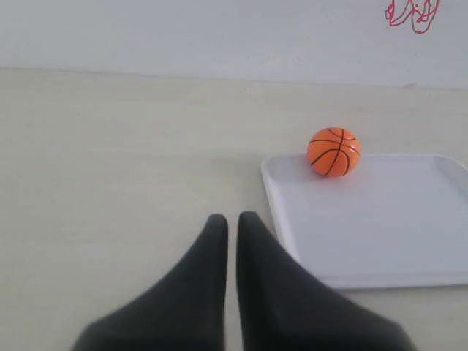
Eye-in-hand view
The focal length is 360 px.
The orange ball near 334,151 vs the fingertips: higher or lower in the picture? Higher.
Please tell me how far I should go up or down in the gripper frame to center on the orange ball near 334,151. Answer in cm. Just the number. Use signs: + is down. 6.3
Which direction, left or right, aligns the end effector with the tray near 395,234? right
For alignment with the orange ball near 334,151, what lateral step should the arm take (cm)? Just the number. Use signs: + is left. -11.4
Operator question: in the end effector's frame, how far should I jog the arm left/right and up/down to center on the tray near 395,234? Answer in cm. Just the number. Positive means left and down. [-16.4, 13.0]
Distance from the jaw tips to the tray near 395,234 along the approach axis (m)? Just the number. 0.219
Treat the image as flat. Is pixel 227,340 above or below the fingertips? Below.
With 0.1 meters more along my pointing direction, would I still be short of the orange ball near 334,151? Yes.
